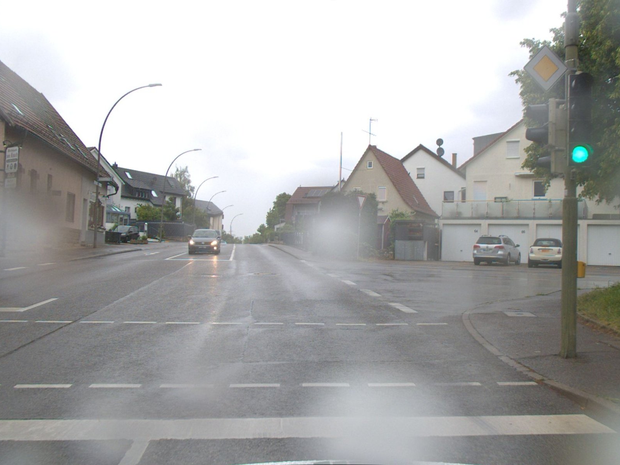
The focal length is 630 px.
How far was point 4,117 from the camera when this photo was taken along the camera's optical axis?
26091 millimetres

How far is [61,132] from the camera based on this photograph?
4013cm

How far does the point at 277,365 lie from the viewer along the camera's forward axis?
7312 millimetres

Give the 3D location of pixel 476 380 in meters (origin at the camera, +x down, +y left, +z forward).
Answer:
(1.50, -1.78, 6.61)

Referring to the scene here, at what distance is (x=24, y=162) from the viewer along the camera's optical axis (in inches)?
1129

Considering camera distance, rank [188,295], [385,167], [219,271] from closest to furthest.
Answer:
[188,295] < [219,271] < [385,167]

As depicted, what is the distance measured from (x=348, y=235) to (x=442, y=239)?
30.6 ft

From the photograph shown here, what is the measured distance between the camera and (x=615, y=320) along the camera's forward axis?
933 cm

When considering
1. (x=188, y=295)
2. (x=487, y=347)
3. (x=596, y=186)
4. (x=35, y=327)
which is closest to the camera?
(x=487, y=347)

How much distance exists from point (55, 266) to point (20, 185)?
7.57 metres

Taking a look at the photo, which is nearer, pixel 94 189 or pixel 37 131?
pixel 37 131

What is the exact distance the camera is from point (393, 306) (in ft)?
42.6

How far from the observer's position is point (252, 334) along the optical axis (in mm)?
9336

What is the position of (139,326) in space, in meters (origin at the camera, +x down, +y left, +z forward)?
(1.41, 2.67, 9.92)

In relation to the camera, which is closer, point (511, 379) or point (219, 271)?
point (511, 379)

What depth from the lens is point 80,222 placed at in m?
39.1

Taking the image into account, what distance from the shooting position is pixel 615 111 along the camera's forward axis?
12422 mm

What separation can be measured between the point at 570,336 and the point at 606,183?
375cm

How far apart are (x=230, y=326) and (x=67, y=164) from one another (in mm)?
28916

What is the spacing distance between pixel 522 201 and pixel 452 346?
3613 centimetres

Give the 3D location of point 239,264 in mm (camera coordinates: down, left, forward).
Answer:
(1314, 3019, 26923)

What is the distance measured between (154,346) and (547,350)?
512cm

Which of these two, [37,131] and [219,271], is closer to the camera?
[219,271]
